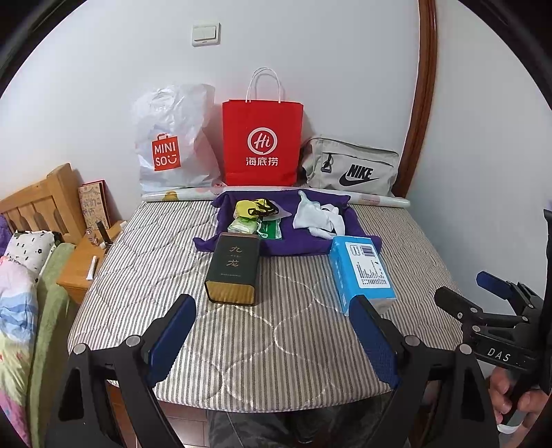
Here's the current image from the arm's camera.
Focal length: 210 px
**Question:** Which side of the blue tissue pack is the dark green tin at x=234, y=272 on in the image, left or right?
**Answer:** left

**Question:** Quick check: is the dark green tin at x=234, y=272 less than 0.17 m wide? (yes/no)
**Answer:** yes

